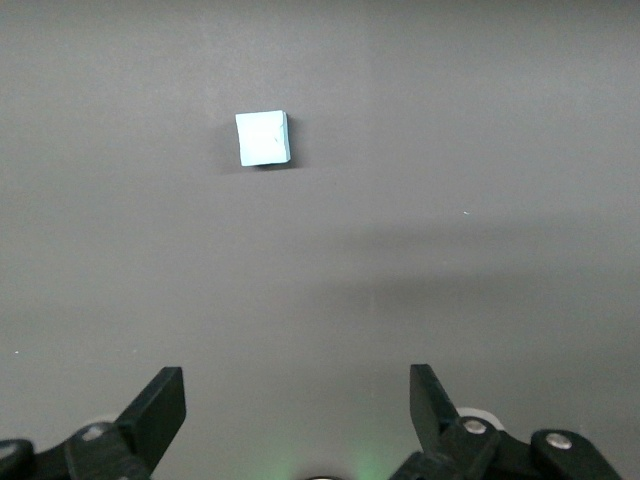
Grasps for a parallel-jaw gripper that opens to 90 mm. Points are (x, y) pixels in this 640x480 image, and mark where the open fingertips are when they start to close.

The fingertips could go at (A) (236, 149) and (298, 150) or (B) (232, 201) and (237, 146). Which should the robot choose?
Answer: A

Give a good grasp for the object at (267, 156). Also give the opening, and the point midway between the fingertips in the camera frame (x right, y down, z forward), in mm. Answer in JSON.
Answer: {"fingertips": [[236, 141], [295, 136]], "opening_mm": 78, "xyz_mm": [-75, -138, 506]}

